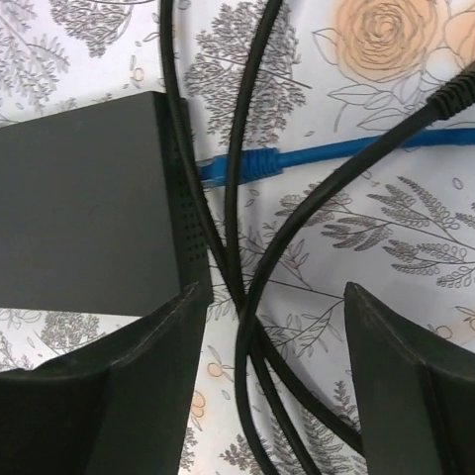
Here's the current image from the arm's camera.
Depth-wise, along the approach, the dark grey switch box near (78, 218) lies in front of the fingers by 5 cm.
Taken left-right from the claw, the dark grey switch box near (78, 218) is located 10 cm to the left.
